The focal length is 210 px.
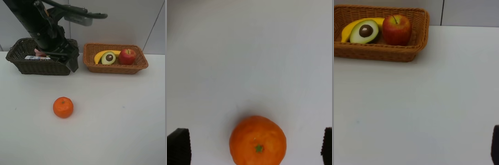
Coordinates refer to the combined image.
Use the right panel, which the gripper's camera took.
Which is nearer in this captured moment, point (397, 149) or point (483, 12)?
point (397, 149)

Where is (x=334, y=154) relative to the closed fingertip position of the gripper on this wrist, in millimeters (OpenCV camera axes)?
(-150, 105, 269)

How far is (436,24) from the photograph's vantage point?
709 mm

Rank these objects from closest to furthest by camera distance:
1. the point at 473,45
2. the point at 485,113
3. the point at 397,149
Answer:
1. the point at 397,149
2. the point at 485,113
3. the point at 473,45

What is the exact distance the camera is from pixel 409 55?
0.543 metres

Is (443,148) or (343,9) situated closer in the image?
(443,148)

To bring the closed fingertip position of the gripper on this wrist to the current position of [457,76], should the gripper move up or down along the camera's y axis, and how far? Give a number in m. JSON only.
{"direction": "up", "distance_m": 0.047}

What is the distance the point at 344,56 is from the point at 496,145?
0.514 meters

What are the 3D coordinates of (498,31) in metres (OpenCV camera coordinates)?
(0.265, -0.167, 0.702)

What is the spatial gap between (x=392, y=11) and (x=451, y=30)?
0.198 metres

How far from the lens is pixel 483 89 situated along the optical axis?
525mm

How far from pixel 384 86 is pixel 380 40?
0.580 feet

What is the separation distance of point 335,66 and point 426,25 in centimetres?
26.7

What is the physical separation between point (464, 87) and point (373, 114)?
0.231m

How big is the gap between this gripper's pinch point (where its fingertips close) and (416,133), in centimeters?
31.8

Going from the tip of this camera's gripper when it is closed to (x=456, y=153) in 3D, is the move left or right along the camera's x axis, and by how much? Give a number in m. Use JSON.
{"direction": "right", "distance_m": 0.079}

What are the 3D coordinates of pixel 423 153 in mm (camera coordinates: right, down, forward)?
(13, 136, 402)

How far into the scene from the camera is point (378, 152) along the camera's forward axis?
398mm

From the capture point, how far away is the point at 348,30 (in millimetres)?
600

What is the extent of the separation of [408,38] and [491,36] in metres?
0.276

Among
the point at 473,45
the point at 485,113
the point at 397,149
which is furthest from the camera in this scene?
the point at 473,45

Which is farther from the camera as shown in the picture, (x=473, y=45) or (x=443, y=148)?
(x=473, y=45)

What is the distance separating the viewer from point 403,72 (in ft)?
1.800

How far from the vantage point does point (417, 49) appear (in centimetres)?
51.3

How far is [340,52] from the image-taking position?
0.544m

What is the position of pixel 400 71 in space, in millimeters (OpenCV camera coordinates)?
(-43, -29, 549)

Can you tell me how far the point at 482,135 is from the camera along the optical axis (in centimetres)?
43.7
